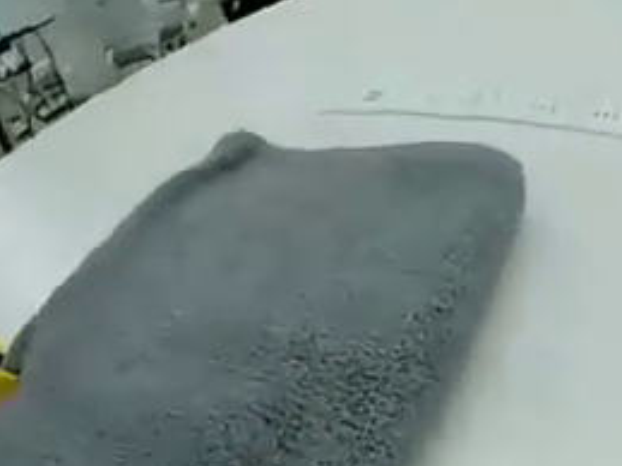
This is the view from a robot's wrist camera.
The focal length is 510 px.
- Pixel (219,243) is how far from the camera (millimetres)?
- Around 215 mm.
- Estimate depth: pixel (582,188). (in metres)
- Around 0.223 m.
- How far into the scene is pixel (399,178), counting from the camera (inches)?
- Around 8.8 in.
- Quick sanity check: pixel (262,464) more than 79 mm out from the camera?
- Yes.
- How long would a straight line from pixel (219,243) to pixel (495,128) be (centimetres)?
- Around 18.2 cm.
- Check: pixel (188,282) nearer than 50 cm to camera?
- Yes.
